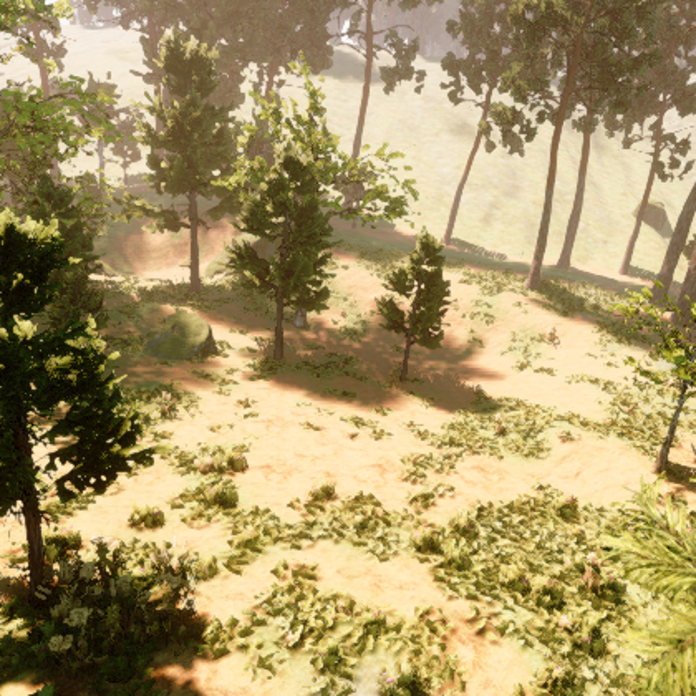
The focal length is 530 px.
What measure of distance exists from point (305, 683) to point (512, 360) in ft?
66.7

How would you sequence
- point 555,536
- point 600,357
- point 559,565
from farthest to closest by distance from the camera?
point 600,357
point 555,536
point 559,565

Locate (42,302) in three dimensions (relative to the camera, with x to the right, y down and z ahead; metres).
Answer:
(-3.92, -0.57, 7.48)

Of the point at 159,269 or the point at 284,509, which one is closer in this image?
the point at 284,509

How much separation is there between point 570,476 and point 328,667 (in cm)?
950

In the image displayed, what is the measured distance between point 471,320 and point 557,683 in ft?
74.4

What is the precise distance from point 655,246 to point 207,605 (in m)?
60.5

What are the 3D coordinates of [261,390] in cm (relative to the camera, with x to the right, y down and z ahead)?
(-304, 159, 1970)

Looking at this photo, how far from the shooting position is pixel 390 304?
70.4 feet

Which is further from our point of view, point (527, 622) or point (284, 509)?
point (284, 509)

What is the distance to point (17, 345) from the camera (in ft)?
24.0

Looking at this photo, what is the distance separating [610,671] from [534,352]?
19.3 m

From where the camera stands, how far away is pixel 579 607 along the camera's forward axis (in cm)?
958

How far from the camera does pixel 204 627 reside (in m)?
8.69

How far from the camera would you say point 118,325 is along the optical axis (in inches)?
989

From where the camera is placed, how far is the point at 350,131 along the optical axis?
76414 millimetres

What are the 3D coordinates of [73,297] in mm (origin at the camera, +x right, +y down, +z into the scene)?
(-9068, -1631, 19162)

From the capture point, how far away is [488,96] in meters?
42.8

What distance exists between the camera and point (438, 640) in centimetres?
854

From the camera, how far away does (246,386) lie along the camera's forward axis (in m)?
19.9

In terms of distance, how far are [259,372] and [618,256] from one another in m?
44.8

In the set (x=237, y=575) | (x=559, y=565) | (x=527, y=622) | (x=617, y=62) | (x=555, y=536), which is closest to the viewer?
(x=527, y=622)
